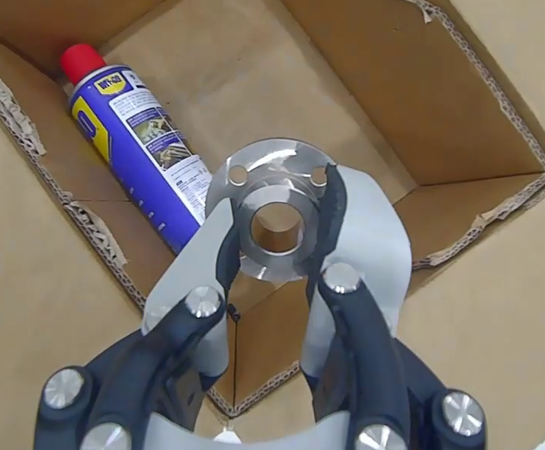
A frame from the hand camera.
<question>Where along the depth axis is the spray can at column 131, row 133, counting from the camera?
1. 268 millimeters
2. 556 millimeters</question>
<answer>1. 268 millimeters</answer>
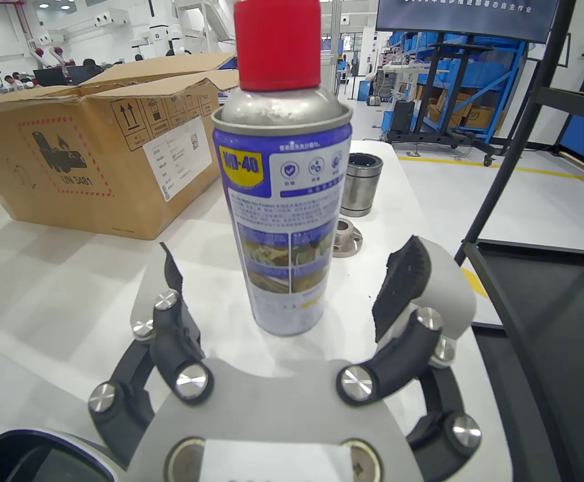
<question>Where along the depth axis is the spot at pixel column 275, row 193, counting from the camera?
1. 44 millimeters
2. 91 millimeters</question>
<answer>2. 91 millimeters</answer>
